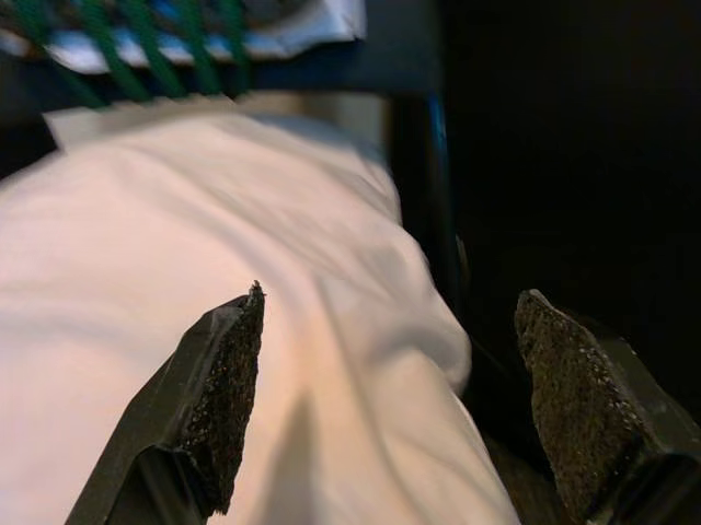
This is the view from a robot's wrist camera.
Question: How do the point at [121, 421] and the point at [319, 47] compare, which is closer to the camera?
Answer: the point at [121, 421]

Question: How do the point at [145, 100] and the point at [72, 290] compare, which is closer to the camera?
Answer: the point at [72, 290]

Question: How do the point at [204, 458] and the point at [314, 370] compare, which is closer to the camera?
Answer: the point at [204, 458]

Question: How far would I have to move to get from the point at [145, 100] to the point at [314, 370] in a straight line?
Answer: about 312 mm

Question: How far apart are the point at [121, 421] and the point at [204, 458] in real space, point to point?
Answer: about 14 mm

